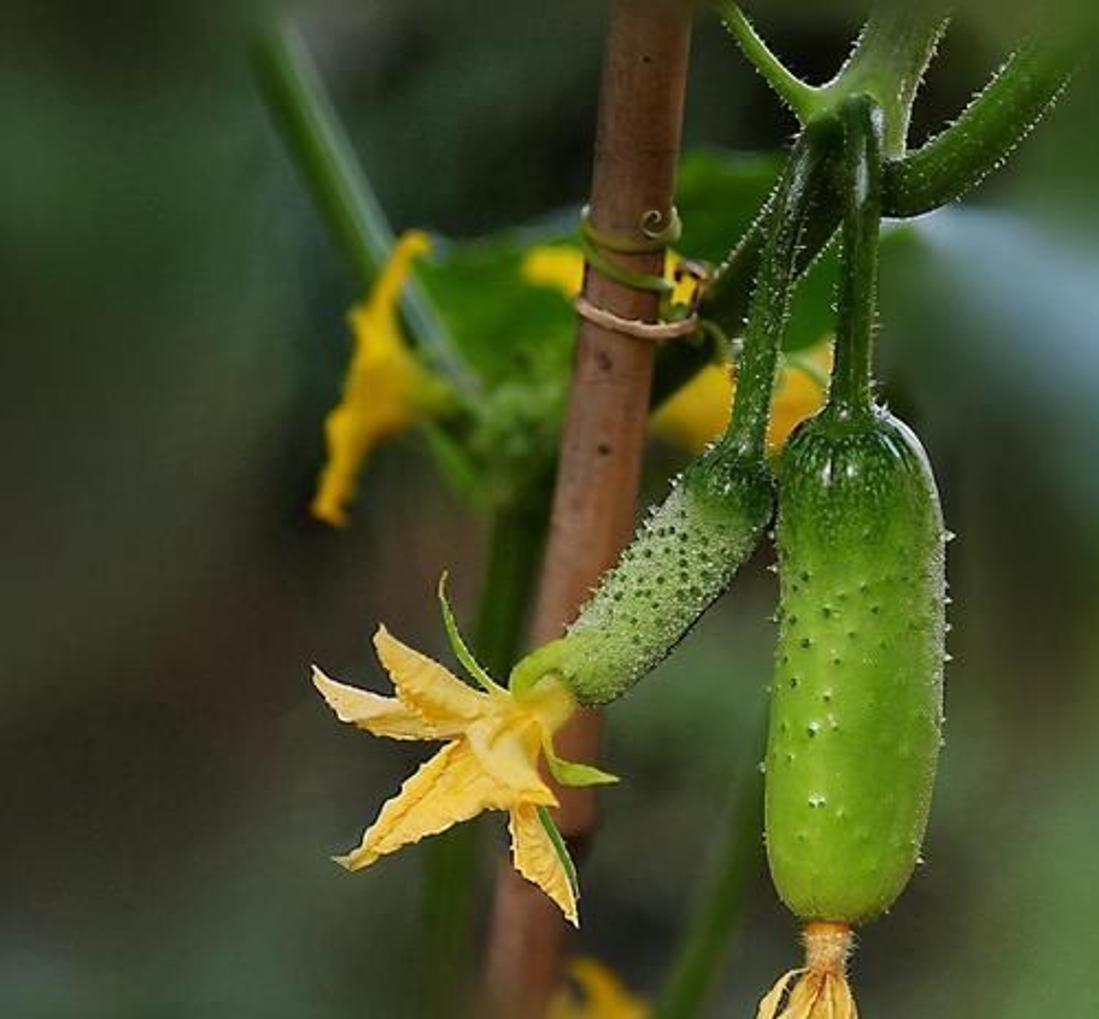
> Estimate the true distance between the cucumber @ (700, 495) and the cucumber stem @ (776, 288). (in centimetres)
2.4 cm
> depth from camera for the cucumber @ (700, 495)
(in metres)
0.334 m
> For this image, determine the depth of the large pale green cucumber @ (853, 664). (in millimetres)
327 mm
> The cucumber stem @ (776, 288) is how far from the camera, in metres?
0.332 m
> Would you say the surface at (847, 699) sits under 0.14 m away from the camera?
no
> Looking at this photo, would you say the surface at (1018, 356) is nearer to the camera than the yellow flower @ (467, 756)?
no
